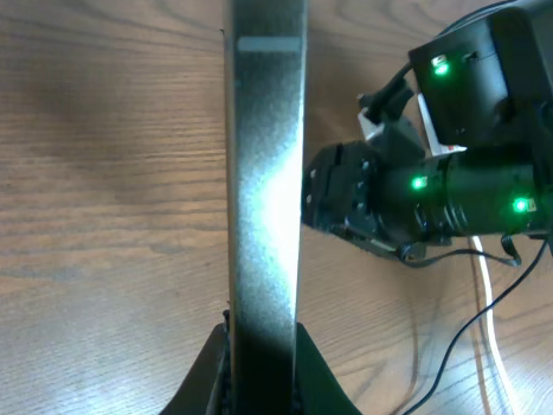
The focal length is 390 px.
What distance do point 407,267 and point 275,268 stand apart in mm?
468

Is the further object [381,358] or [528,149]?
[381,358]

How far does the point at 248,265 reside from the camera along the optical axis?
0.06 metres

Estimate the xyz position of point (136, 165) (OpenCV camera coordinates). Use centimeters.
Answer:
(-12.4, -3.7, 33.9)

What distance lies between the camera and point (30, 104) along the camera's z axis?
303 millimetres

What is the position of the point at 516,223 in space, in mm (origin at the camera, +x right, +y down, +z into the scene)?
(128, 9, 206)

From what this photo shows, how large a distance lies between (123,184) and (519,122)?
0.949 ft

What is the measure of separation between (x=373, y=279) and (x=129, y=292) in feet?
0.91

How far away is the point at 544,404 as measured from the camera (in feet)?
1.97

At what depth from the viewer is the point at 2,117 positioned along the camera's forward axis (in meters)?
0.29

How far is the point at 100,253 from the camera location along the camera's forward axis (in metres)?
0.31

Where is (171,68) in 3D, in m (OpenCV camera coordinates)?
(-0.102, -0.135, 0.370)

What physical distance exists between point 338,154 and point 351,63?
0.870 ft

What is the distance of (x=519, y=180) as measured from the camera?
200mm

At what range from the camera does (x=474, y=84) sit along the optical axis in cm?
19.2

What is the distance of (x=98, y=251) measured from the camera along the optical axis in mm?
312

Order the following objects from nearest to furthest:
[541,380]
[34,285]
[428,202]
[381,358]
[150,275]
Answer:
[428,202], [34,285], [150,275], [381,358], [541,380]

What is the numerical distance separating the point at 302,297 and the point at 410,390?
0.633 feet

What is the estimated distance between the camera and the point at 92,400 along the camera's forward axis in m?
0.29

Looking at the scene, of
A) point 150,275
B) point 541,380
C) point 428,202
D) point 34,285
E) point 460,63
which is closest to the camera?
point 460,63

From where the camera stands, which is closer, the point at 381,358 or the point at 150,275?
the point at 150,275

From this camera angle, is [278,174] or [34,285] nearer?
[278,174]

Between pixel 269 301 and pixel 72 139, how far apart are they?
31.1cm
